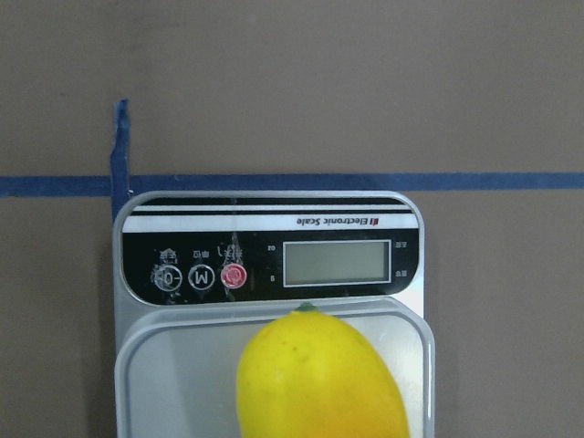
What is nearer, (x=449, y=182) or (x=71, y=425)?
(x=71, y=425)

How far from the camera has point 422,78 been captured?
0.233m

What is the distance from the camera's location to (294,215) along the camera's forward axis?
204 millimetres

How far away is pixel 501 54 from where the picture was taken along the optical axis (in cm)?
24.1

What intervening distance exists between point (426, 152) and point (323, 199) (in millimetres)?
72

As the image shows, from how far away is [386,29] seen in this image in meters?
0.227

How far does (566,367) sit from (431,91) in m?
0.190

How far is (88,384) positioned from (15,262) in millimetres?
68

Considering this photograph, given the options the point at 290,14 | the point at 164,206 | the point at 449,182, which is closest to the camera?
the point at 164,206

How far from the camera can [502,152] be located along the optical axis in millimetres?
245

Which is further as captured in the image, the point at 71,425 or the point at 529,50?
the point at 529,50

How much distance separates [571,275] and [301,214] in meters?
0.179

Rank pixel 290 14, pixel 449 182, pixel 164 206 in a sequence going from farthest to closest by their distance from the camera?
pixel 449 182, pixel 290 14, pixel 164 206

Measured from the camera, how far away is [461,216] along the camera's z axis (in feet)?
0.793

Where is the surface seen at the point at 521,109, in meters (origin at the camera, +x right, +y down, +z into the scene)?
(0.133, -0.065, 0.246)

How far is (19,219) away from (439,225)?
0.706 feet

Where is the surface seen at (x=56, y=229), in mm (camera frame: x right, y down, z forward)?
(-112, 4, 202)

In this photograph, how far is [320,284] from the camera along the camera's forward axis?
0.680 feet

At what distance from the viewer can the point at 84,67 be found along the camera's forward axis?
7.88 inches

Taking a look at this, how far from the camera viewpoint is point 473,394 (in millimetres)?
249

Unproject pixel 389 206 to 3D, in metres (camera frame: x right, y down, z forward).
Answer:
(0.049, -0.007, 0.212)

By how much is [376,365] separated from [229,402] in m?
0.067
